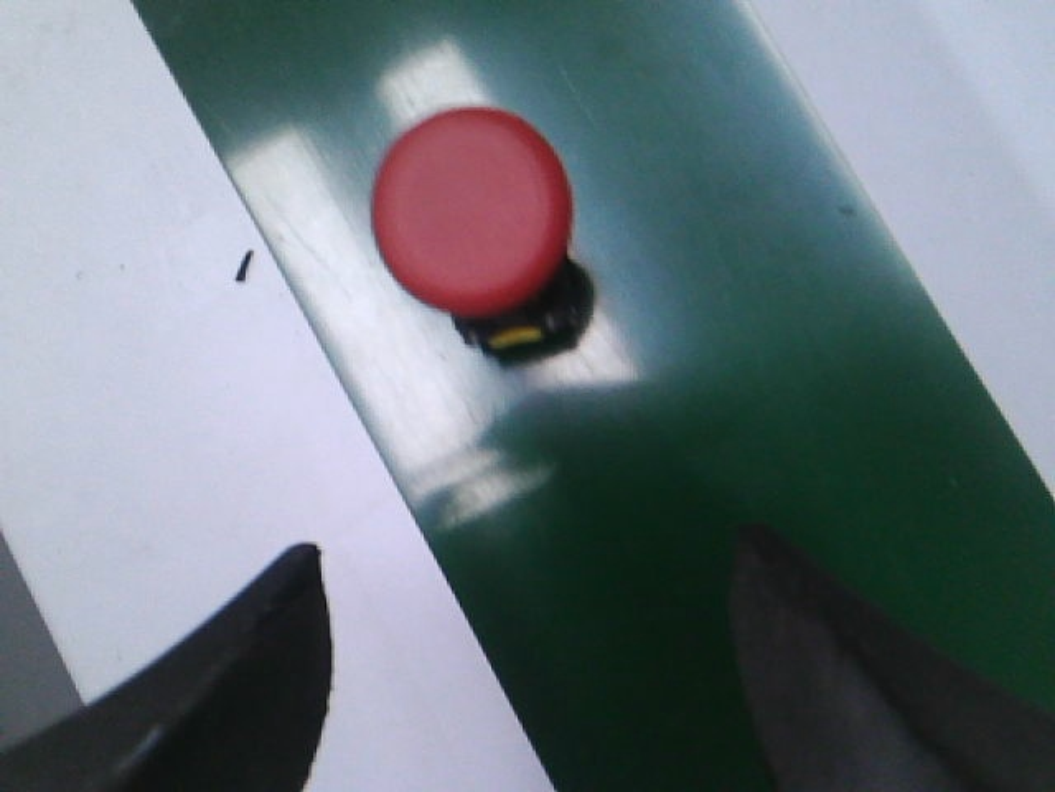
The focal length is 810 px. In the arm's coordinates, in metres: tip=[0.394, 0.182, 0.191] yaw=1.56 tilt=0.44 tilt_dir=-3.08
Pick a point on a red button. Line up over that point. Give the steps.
Red button: at (470, 188)
Spot straight below the gripper: (553, 527)
Error right in the picture ≈ -0.012 m
Error up in the picture ≈ 0.068 m
Picture right, in the arm's axes = (cos(yaw), sin(yaw)) = (cos(1.56), sin(1.56)) = (0.011, 1.000)
Picture up, in the arm's axes = (-sin(yaw), cos(yaw)) = (-1.000, 0.011)
Move = error right · picture right + error up · picture up = -0.012 · (0.011, 1.000) + 0.068 · (-1.000, 0.011) = (-0.068, -0.011) m
New position = tip + move = (0.394, 0.182) + (-0.068, -0.011) = (0.326, 0.171) m
Length of the move = √((-0.068)² + (-0.011)²) = 0.069 m
Already lined up (within 0.02 m)? 0.069 ≥ 0.02, so no
